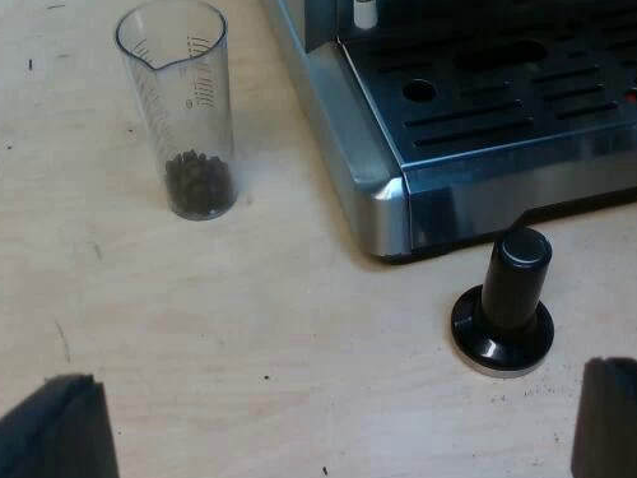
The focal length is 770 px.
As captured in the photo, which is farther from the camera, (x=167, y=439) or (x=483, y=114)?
(x=483, y=114)

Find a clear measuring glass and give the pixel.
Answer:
[182, 105]

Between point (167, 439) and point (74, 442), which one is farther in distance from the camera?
point (167, 439)

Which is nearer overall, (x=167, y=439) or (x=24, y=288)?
(x=167, y=439)

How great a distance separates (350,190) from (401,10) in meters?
0.12

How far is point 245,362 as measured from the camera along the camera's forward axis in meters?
0.38

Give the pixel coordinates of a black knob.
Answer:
(507, 302)

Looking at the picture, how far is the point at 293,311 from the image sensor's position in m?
0.40

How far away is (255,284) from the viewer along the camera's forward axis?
0.41m

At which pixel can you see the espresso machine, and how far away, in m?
(501,66), 0.439 m

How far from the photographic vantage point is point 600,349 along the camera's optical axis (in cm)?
38.2

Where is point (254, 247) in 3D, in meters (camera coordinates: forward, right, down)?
(0.426, -0.036, 0.005)

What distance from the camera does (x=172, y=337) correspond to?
388mm

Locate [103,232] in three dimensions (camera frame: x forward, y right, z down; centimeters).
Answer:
(43.3, -12.0, -0.4)

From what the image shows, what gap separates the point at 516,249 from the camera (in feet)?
1.09

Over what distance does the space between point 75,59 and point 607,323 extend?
0.38 meters

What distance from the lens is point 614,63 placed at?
440 millimetres

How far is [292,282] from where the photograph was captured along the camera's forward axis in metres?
0.41

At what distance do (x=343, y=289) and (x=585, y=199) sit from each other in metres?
0.14

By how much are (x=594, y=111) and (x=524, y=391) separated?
6.12 inches
